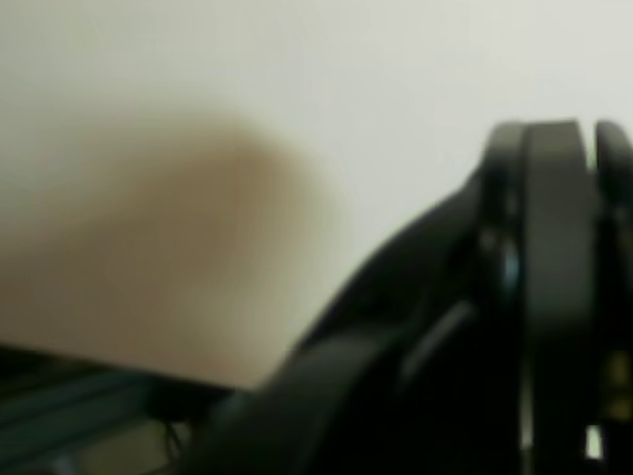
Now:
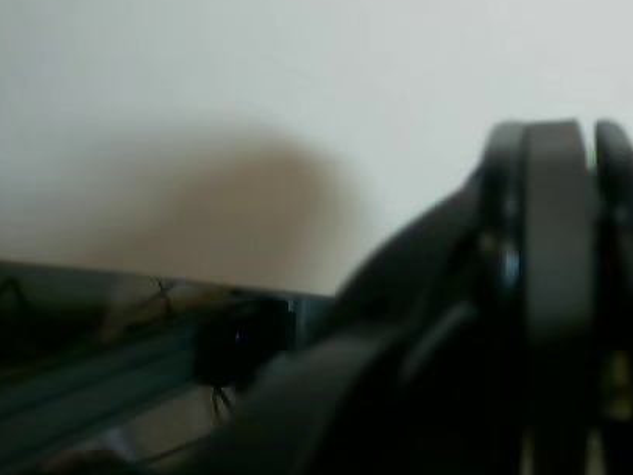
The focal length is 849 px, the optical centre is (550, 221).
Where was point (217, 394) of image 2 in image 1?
[168, 431]
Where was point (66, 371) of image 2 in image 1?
[16, 399]
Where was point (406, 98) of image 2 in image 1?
[315, 211]
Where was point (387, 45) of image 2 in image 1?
[302, 162]
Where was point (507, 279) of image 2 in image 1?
on the gripper
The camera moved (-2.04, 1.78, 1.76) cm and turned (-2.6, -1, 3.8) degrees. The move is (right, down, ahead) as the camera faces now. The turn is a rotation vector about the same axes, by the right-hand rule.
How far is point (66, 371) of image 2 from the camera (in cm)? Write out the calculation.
In image 1: (16, 399)
Lens distortion: small
Corrected for the turn = (16, 399) rotated by (2.6, 1, -3.8) degrees = (53, 391)
Shift in y = 391 - 371 = 20 px
Pixels from centre = 391 - 221 = 170 px
Depth = (focal length * move down - pixels from centre * move ahead) / shift = (849 * 1.78 - 170 * 1.76) / 20 = (1511.22 - 299.2) / 20 = 1212.02 / 20 = 60.6 cm
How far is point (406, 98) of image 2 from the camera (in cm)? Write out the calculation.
In image 1: (315, 211)
Lens distortion: small
Corrected for the turn = (315, 211) rotated by (2.6, 1, -3.8) degrees = (329, 188)
Shift in y = 188 - 98 = 90 px
Pixels from centre = 188 - 221 = -33 px
Depth = (focal length * move down - pixels from centre * move ahead) / shift = (849 * 1.78 - (-33) * 1.76) / 90 = (1511.22 - (-58.08)) / 90 = 1569.3 / 90 = 17.4 cm
